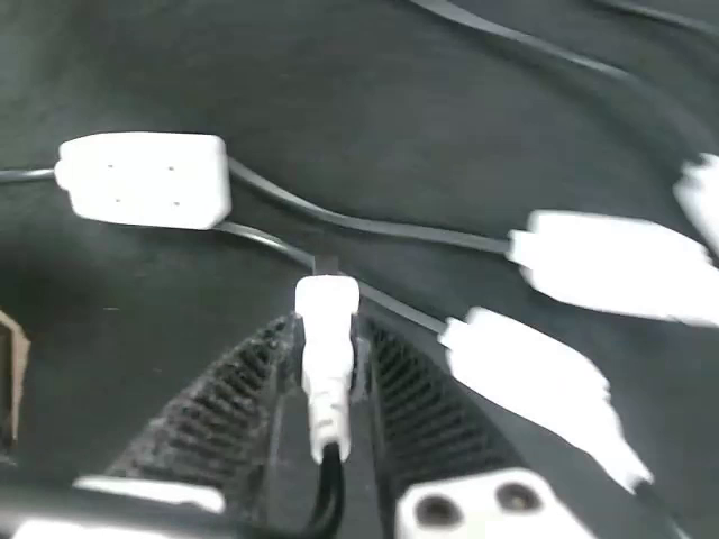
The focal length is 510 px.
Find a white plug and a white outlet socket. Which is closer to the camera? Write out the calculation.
White plug: pixel (326, 309), depth: about 13.1 cm
White outlet socket: pixel (144, 180), depth: about 17.6 cm
Compare the depths: 13.1 < 17.6
Closer to the camera: white plug
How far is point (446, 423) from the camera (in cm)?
9.3
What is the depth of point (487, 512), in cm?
7.4
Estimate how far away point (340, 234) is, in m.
0.197
